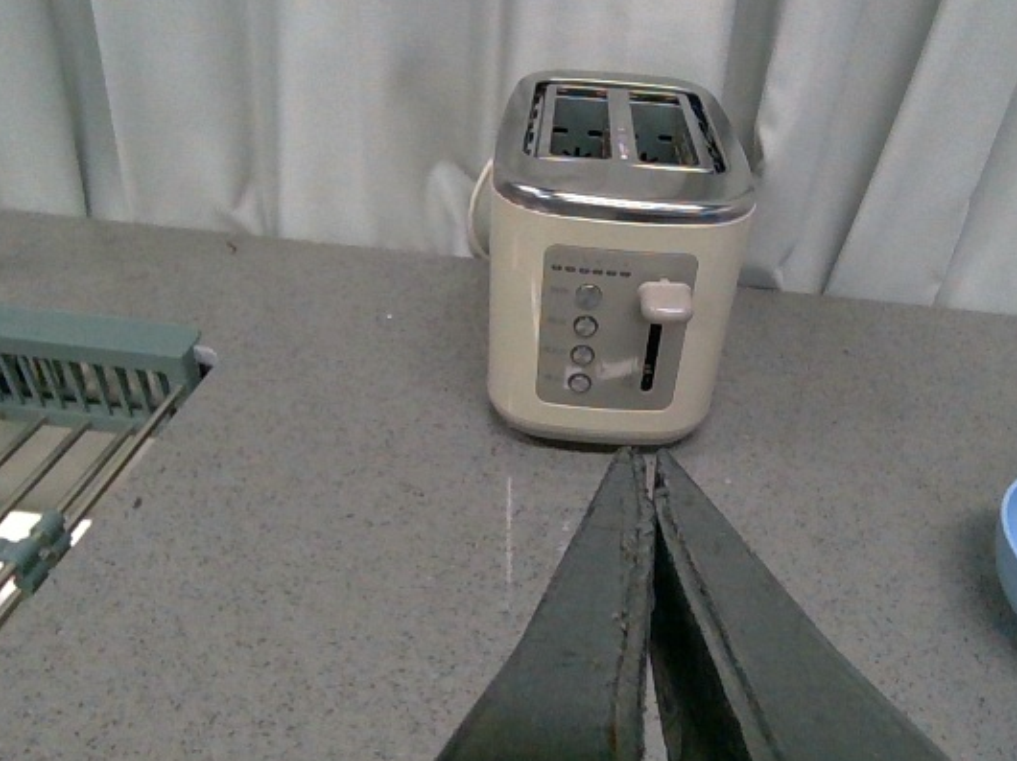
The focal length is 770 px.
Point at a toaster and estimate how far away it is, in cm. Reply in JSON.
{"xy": [576, 184], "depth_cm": 40.7}
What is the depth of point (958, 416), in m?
0.567
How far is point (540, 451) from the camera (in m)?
0.503
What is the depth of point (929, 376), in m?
0.610
